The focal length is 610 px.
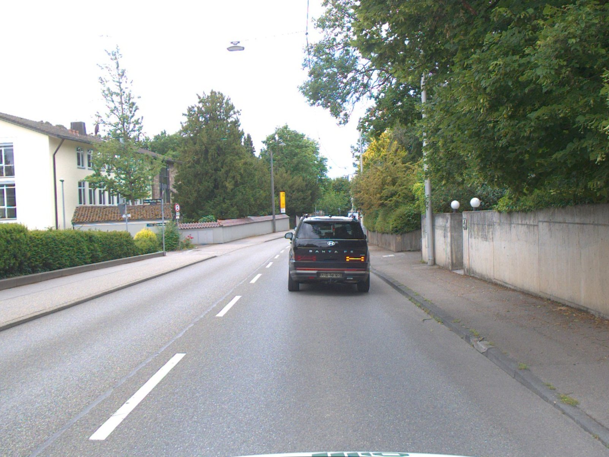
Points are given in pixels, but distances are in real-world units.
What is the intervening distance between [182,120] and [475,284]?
172 feet

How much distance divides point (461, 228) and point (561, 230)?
7602 millimetres

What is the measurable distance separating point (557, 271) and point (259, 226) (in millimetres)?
55975

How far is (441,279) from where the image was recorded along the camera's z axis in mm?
16240

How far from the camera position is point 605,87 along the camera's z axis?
202 inches

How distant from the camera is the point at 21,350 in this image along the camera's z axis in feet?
29.0

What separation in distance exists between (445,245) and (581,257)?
911cm

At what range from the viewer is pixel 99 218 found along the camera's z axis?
4463 centimetres

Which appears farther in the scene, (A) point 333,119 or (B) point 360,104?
(A) point 333,119

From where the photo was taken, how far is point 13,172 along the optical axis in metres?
49.6

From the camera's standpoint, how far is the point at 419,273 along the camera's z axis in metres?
18.8

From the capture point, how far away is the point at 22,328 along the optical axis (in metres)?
11.0

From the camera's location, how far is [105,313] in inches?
499

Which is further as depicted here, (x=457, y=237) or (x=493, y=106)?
(x=457, y=237)

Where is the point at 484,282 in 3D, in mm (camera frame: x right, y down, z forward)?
(4286, 1225, 14508)

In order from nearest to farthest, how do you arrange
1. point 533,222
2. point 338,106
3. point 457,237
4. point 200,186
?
point 533,222 < point 457,237 < point 338,106 < point 200,186

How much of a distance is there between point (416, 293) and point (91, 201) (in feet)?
145

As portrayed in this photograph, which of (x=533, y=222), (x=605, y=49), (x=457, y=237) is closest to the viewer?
(x=605, y=49)

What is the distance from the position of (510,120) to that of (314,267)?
6.76 m

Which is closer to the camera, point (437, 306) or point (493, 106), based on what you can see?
point (493, 106)

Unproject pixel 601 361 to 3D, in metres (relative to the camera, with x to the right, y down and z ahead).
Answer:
(3.18, 1.36, 6.47)

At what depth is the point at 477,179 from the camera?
8.09 m

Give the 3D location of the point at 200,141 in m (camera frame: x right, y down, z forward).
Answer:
(-10.14, -8.08, 60.24)
